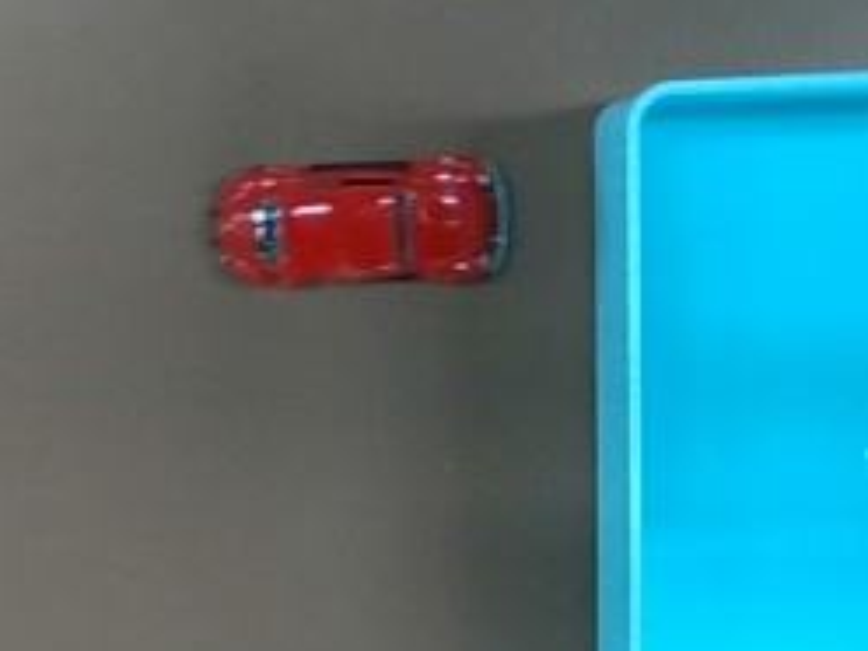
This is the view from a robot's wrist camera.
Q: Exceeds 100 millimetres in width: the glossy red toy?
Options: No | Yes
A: No
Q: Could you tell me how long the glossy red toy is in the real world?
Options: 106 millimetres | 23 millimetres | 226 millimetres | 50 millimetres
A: 106 millimetres
